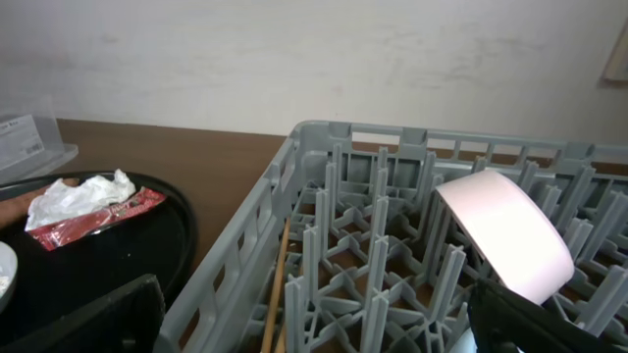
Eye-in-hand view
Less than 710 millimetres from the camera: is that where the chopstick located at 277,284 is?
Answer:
Yes.
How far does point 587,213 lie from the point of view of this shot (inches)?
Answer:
15.3 inches.
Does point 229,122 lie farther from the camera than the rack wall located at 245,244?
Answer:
Yes.
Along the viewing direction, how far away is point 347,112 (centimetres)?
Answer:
61.1 centimetres.
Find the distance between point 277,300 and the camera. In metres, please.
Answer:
0.275 metres.
